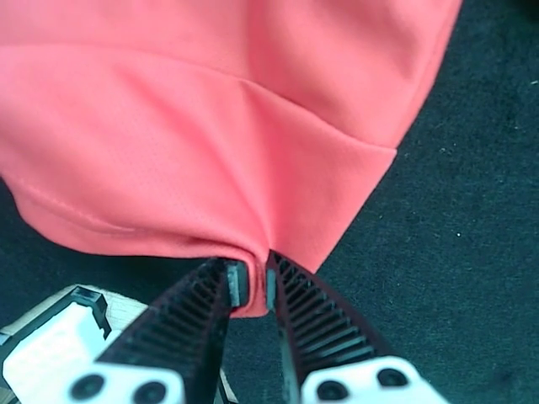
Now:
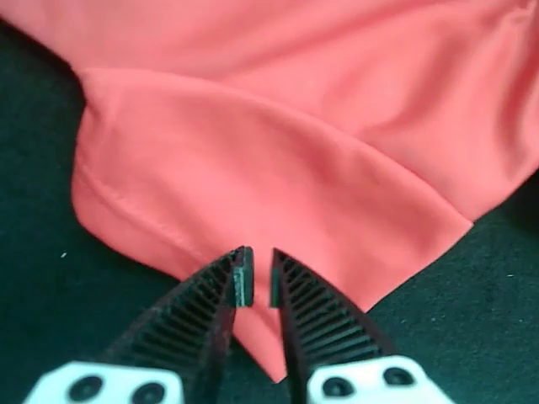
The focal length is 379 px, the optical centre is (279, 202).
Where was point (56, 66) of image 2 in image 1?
out of view
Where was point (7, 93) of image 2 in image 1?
out of view
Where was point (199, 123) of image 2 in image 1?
out of view
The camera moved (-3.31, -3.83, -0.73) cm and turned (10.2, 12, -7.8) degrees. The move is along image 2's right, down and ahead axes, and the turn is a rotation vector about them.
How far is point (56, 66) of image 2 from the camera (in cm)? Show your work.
Match in image 1: out of view, so can't triangulate
Depth ≈ 12.5 cm
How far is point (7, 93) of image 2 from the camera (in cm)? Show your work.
Match in image 1: out of view, so can't triangulate
Depth ≈ 12.5 cm
